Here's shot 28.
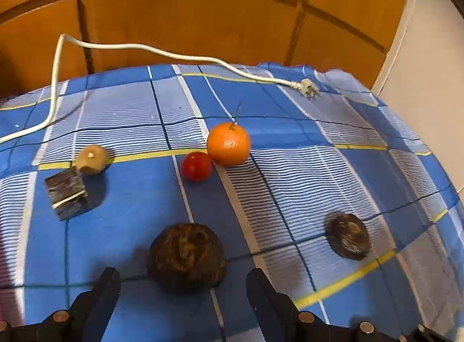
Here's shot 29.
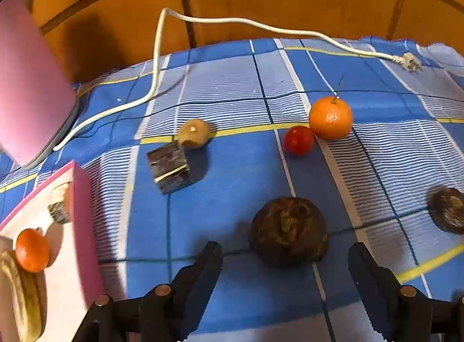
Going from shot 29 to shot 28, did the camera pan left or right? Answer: Right.
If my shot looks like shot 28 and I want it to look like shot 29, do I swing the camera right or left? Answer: Left.
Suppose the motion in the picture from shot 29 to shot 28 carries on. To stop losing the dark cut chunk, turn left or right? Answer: Left.
